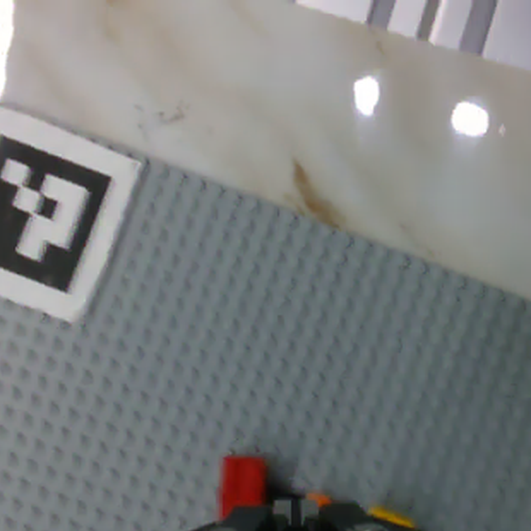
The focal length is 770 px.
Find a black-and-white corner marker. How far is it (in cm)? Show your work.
Location: (43, 189)
Edges: (3, 295), (67, 132)
Apparent span = sqrt((67 - 3)**2 + (295 - 132)**2) = 175 px
True span ~ 7.1 cm
Distance = focal length * true span / apparent span = 770 * 7.1 / 175 = 31.2 cm
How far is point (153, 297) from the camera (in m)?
0.307
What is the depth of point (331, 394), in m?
0.302
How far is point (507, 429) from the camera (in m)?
0.297
